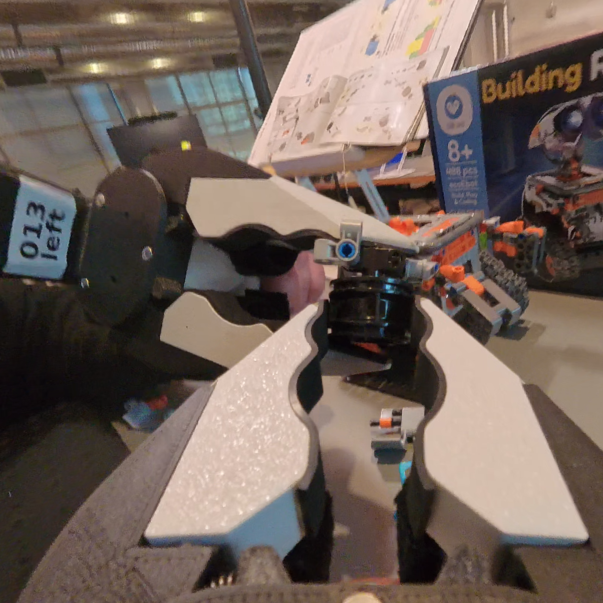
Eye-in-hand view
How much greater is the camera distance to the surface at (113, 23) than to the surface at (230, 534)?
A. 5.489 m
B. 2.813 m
A. 5.489 m
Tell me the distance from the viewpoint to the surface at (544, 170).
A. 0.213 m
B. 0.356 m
B. 0.356 m
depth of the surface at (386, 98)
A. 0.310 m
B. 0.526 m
B. 0.526 m
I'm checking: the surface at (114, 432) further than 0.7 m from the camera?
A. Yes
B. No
B. No
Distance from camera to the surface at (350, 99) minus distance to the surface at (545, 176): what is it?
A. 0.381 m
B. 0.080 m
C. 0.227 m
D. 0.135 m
C. 0.227 m
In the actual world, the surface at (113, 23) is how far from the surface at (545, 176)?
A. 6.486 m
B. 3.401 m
A. 6.486 m
